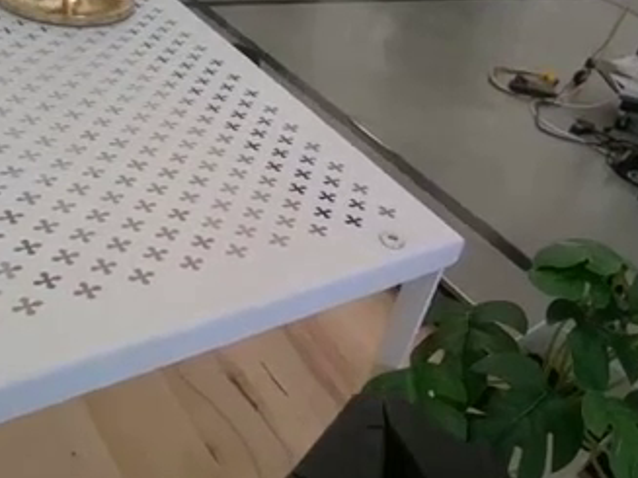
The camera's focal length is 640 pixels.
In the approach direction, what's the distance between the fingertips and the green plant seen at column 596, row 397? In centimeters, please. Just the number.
14.1
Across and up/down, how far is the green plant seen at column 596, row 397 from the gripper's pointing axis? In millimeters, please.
right by 103; down by 69
